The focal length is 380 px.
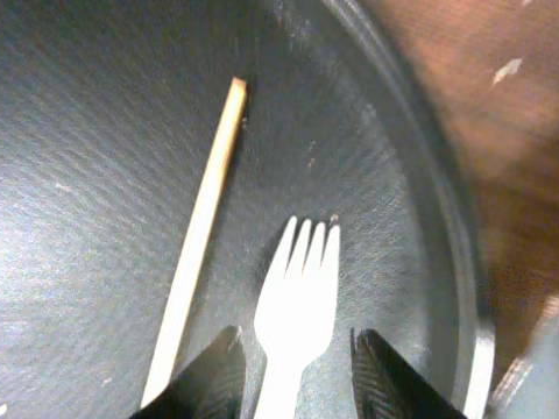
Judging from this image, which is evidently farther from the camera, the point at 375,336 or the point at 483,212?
the point at 483,212

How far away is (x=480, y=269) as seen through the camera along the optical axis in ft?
0.464

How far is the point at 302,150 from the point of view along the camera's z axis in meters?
0.136

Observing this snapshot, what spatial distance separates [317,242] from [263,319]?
37 mm

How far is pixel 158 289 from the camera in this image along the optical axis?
0.154m

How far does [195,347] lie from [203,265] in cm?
3.7

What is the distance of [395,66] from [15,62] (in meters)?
0.133

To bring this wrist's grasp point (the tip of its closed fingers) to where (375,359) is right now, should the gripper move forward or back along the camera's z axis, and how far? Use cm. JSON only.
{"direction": "back", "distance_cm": 2.1}

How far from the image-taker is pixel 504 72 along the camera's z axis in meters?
0.126

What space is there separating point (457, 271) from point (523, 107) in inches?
2.52

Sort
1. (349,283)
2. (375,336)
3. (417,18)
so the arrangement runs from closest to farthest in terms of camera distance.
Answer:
1. (375,336)
2. (417,18)
3. (349,283)

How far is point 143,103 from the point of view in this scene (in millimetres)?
137

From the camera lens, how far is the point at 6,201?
0.149 m

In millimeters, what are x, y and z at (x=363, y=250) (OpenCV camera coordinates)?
(32, 16, 143)

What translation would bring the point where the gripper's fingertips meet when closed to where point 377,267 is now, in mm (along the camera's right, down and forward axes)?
(33, -13, 49)

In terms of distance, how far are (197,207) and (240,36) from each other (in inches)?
2.46

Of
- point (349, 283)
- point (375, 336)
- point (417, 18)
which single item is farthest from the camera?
point (349, 283)

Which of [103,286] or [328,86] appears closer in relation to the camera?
[328,86]

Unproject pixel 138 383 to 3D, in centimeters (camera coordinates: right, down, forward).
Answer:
(-6.1, 7.5, 16.5)

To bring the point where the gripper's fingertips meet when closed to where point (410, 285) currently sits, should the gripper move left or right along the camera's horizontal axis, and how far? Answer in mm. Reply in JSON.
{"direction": "right", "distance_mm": 47}

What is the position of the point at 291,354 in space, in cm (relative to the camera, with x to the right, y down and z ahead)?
(0.5, 5.8, 15.0)

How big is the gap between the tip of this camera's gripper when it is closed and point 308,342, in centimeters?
5.8

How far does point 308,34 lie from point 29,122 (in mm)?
106

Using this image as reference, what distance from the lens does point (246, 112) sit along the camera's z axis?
0.135 m

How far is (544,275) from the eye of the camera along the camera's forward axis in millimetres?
140

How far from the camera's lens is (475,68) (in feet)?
0.413
